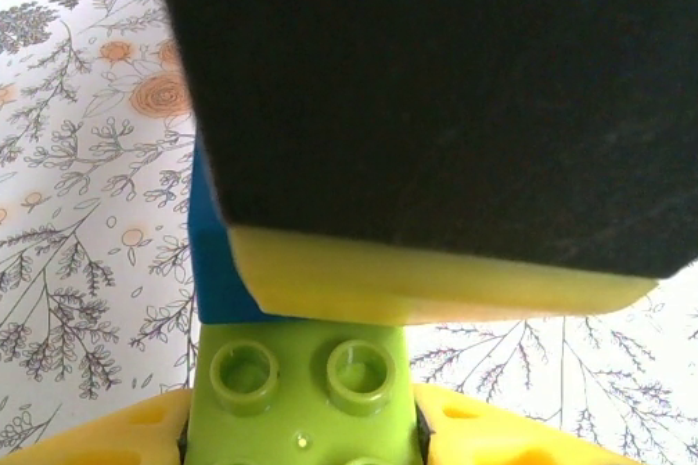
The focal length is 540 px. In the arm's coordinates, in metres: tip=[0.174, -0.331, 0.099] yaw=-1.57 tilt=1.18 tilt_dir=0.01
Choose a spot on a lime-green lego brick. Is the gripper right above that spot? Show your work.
Lime-green lego brick: at (301, 417)
Where the gripper would land: (301, 415)
Error right in the image ≈ 0.000 m
Error up in the image ≈ -0.008 m
Image right, in the arm's axes = (cos(yaw), sin(yaw)) = (cos(-1.57), sin(-1.57)) = (0.001, -1.000)
Image up, in the arm's axes = (-sin(yaw), cos(yaw)) = (1.000, 0.001)
Move = error right · image right + error up · image up = 0.000 · (0.001, -1.000) + (-0.008) · (1.000, 0.001) = (-0.008, 0.000) m
New position = tip + move = (0.174, -0.331) + (-0.008, 0.000) = (0.166, -0.331) m
Distance to move = √((-0.008)² + 0.000²) = 0.008 m
Lined up (within 0.02 m)? 0.008 < 0.02, so yes
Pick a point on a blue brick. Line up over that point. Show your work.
Blue brick: at (215, 266)
Where the gripper would land: (301, 415)
Error right in the image ≈ -0.010 m
Error up in the image ≈ 0.006 m
Image right, in the arm's axes = (cos(yaw), sin(yaw)) = (cos(-1.57), sin(-1.57)) = (0.001, -1.000)
Image up, in the arm's axes = (-sin(yaw), cos(yaw)) = (1.000, 0.001)
Move = error right · image right + error up · image up = -0.010 · (0.001, -1.000) + 0.006 · (1.000, 0.001) = (0.006, 0.010) m
New position = tip + move = (0.174, -0.331) + (0.006, 0.010) = (0.180, -0.321) m
Distance to move = √(0.006² + 0.010²) = 0.012 m
Lined up to begin with (within 0.02 m)? 0.012 < 0.02, so yes
